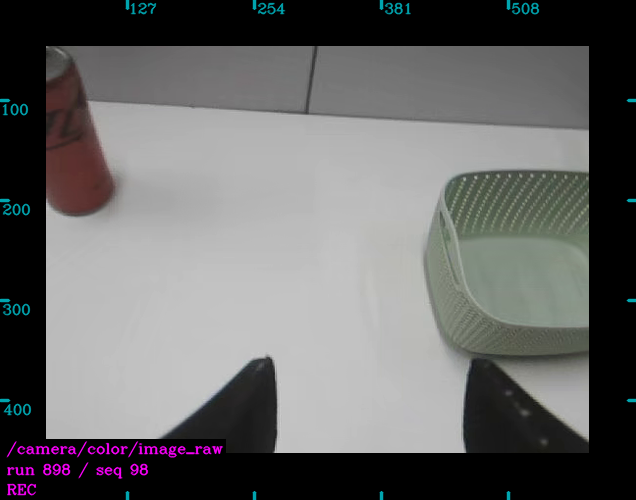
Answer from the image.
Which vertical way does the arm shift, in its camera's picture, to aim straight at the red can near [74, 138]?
up
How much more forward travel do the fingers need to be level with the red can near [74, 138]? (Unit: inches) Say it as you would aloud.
ten inches
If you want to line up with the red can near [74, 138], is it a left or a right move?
left
